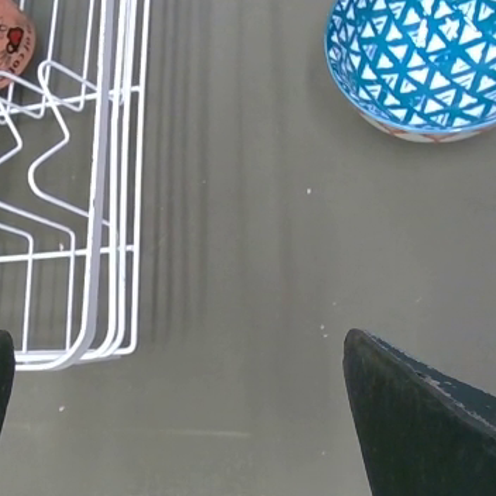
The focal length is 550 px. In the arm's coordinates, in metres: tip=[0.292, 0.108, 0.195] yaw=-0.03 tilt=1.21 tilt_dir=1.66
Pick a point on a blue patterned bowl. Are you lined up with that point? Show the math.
Blue patterned bowl: pixel (450, 35)
Going straight down, the gripper lands at: (274, 398)
Offset right in the image ≈ 0.117 m
Offset up in the image ≈ 0.204 m
Image right, in the arm's axes = (cos(yaw), sin(yaw)) = (cos(-0.03), sin(-0.03)) = (1.000, -0.030)
Image up, in the arm's axes = (-sin(yaw), cos(yaw)) = (0.030, 1.000)
Move = offset right × image right + offset up × image up = 0.117 × (1.000, -0.030) + 0.204 × (0.030, 1.000) = (0.123, 0.200) m
New position = tip + move = (0.292, 0.108) + (0.123, 0.200) = (0.415, 0.308) m
Length of the move = √(0.123² + 0.200²) = 0.235 m
Lined up (within 0.02 m)? 0.235 ≥ 0.02, so no
